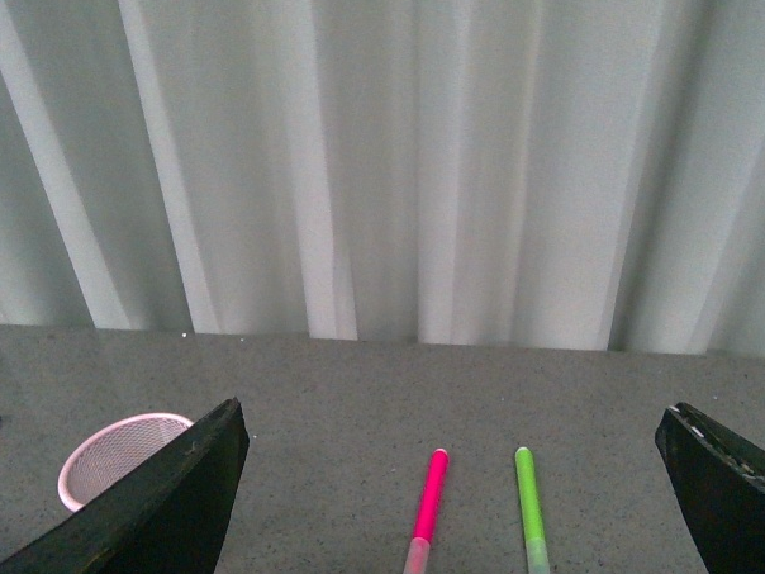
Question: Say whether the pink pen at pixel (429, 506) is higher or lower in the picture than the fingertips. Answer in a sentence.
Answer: The pink pen at pixel (429, 506) is lower in the picture.

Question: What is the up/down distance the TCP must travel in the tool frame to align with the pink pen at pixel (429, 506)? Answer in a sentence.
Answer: I'd say 0.28 meters down.

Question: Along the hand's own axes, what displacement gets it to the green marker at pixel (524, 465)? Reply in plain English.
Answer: To get to the green marker at pixel (524, 465): 0.10 meters right, 0.28 meters down and 0.24 meters forward.

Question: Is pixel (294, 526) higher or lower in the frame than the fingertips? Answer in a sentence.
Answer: Pixel (294, 526) is lower in the frame.

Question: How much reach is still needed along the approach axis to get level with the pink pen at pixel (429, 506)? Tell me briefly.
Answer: 0.20 meters or so.

